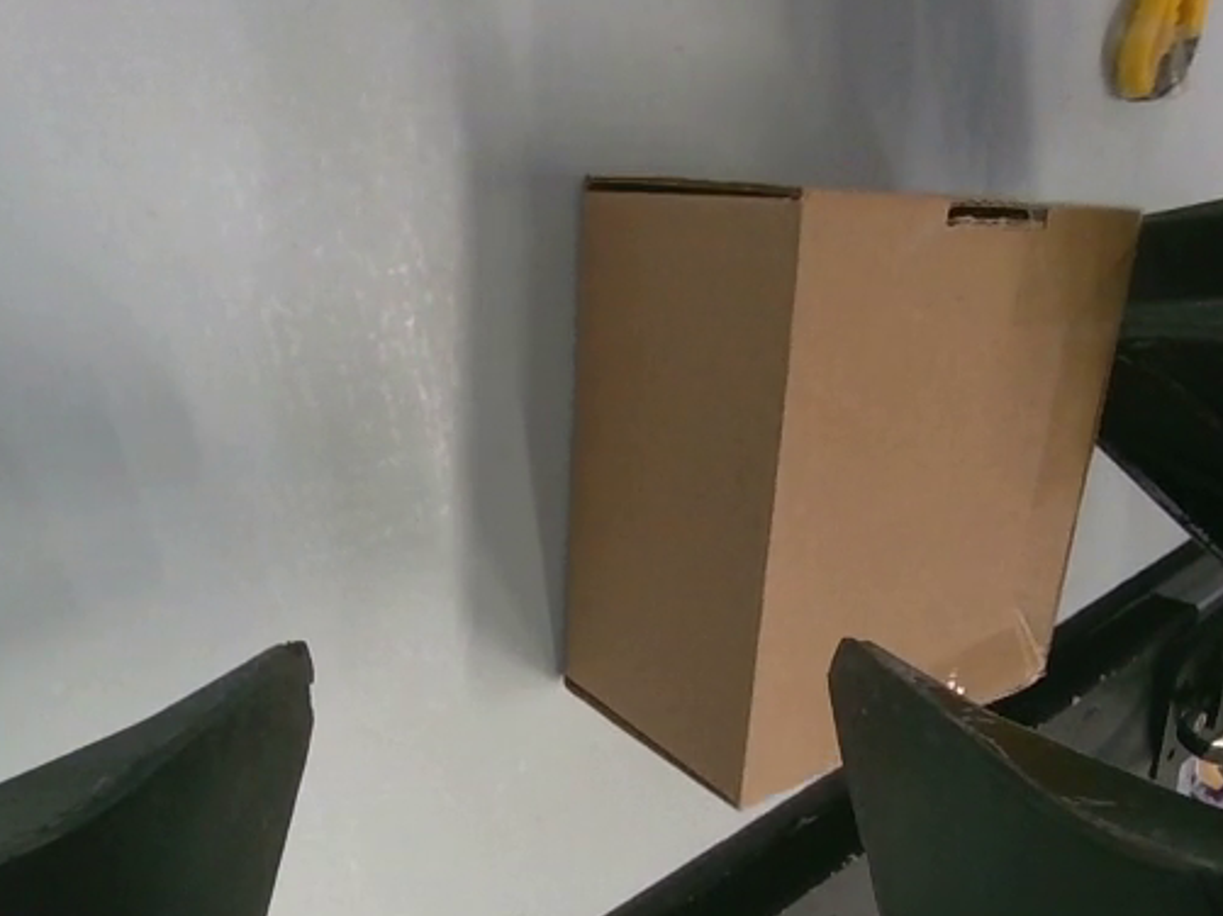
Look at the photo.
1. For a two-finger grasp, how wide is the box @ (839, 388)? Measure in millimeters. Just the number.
114
